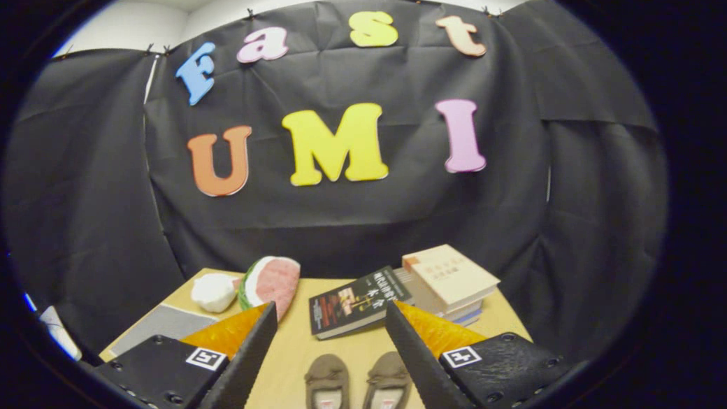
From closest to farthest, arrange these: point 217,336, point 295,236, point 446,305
point 217,336 → point 446,305 → point 295,236

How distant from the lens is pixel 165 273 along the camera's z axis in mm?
760

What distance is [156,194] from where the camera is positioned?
77.2 centimetres

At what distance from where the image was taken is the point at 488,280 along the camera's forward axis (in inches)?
17.96

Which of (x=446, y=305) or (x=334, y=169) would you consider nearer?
(x=446, y=305)

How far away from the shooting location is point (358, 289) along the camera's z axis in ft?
1.88

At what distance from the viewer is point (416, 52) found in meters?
0.69

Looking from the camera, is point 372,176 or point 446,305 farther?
point 372,176

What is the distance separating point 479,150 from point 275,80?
2.824ft

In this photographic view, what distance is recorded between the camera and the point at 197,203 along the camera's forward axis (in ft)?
2.68

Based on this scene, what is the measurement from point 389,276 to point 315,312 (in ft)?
0.74

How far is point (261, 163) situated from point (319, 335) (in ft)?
2.33

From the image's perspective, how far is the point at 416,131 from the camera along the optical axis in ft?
2.52

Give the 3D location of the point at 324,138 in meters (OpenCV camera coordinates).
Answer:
(-0.137, -0.277, 0.778)

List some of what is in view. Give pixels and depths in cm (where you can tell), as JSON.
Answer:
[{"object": "dark-covered book", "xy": [354, 301], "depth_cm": 53.0}, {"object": "watermelon slice toy", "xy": [270, 284], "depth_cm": 54.6}, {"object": "grey flat panel", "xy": [163, 325]}, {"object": "pale wooden table", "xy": [282, 395]}, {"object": "black cloth wall", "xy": [94, 178]}]

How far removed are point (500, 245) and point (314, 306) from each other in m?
0.81

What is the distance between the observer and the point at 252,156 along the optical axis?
78.7cm

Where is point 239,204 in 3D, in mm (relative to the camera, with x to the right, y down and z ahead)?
(-505, 1, 824)
